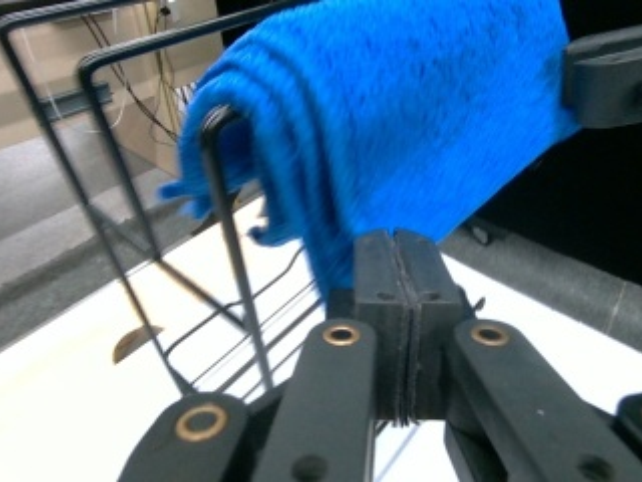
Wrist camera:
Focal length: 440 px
farther object (point x=15, y=340 | point x=37, y=334) - point x=15, y=340
shallower of point x=159, y=115 and point x=638, y=320 - point x=638, y=320
point x=13, y=135 camera range - 1174mm
